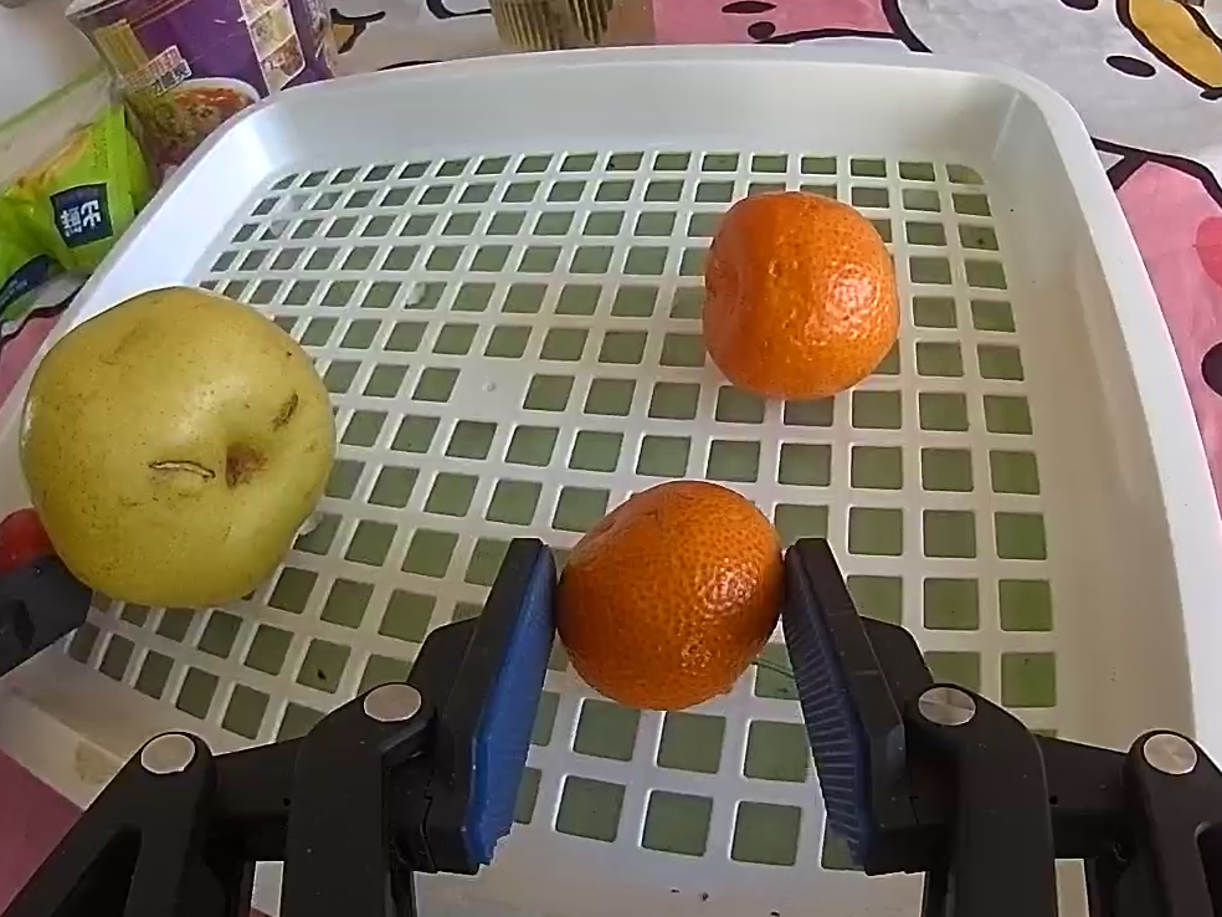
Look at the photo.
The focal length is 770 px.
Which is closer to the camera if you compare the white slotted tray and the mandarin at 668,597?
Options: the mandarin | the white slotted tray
the mandarin
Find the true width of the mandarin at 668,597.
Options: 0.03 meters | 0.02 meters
0.03 meters
